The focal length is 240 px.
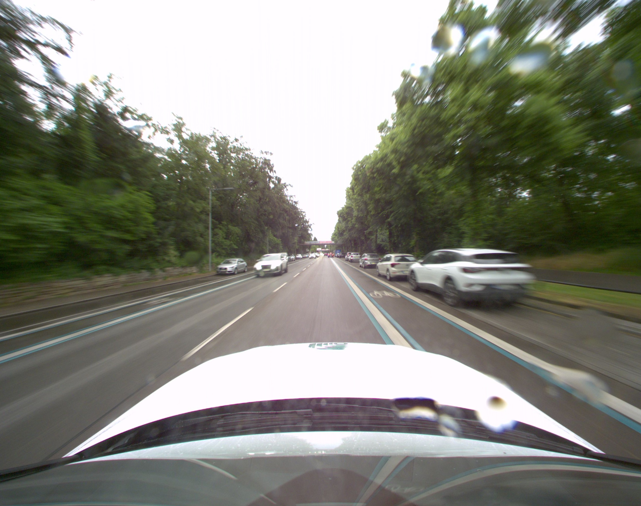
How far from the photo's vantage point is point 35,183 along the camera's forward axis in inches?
418

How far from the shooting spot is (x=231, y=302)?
7.77 metres

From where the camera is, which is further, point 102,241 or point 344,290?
point 102,241

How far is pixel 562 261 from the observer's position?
12487 millimetres

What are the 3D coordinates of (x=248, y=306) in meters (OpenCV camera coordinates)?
(-2.22, 1.56, 6.92)

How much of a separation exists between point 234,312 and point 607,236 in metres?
18.4

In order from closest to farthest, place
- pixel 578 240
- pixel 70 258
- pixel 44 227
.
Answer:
1. pixel 44 227
2. pixel 70 258
3. pixel 578 240

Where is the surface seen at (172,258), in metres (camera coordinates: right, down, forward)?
(-11.88, 0.55, 18.66)

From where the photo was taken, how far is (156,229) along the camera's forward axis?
1826cm

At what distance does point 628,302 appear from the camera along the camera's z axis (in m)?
5.27

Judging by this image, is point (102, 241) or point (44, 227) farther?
point (102, 241)

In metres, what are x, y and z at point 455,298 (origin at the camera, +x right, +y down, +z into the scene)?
(3.55, 1.27, 6.54)

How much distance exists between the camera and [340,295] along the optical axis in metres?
8.46

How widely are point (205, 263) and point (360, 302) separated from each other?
20.6 meters

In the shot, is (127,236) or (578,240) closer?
(127,236)

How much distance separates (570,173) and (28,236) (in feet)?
78.0

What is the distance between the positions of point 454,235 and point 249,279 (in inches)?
794

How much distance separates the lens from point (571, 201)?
548 inches

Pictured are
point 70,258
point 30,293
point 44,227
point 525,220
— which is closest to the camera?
point 44,227

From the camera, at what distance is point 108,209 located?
12.4m

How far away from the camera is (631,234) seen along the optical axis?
38.5 ft

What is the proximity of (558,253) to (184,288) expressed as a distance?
21.7 metres

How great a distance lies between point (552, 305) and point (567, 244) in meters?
11.7
